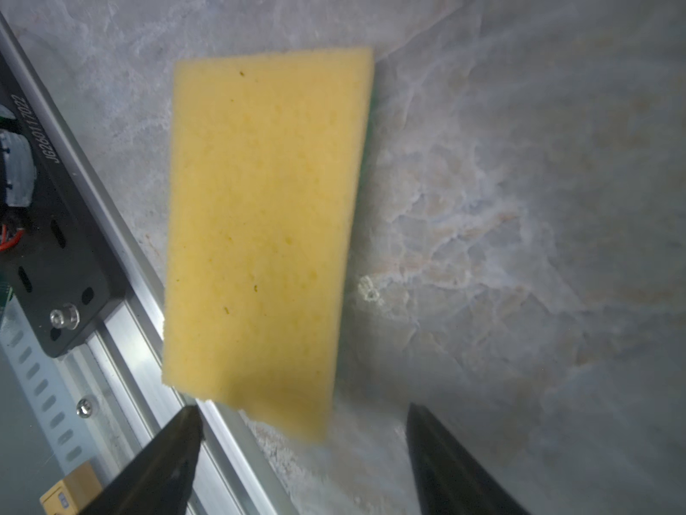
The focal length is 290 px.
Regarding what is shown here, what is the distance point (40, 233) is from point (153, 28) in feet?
0.37

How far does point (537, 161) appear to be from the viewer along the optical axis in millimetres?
94

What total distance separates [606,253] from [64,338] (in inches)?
9.09

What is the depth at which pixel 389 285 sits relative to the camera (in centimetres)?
10.7

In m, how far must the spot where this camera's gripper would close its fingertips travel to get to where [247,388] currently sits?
0.02

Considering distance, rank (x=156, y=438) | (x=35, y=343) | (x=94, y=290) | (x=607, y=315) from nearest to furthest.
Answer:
(x=156, y=438) < (x=607, y=315) < (x=94, y=290) < (x=35, y=343)

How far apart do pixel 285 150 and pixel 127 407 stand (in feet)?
0.51

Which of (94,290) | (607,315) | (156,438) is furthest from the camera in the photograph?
(94,290)

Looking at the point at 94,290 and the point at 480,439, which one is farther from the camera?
the point at 94,290

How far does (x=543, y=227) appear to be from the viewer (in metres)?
0.10

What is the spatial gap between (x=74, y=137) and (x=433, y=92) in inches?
6.97

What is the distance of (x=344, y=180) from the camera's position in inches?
3.40

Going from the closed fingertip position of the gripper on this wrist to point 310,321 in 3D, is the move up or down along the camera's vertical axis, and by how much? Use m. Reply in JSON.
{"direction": "up", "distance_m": 0.031}

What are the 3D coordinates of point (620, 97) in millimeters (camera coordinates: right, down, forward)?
(74, -41, 89)

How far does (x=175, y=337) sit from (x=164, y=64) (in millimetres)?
112

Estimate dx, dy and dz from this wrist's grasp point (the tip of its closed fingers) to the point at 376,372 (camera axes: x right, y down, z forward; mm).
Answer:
(26, -10, 17)

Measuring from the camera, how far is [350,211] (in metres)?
0.09

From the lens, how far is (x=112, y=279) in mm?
129

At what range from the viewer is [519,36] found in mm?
92

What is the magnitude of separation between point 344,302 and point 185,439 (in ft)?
0.21

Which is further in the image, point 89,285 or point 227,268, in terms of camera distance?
point 89,285

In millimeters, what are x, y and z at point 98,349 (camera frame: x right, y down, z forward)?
(-137, 48, 144)

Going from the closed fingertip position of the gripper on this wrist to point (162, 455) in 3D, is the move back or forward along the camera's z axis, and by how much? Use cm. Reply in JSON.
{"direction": "back", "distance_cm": 2.7}

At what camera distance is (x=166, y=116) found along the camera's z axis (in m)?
0.12

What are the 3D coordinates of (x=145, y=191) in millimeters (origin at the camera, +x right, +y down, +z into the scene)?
(-95, -30, 127)

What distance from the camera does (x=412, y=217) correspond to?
4.05 inches

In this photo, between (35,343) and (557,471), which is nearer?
(557,471)
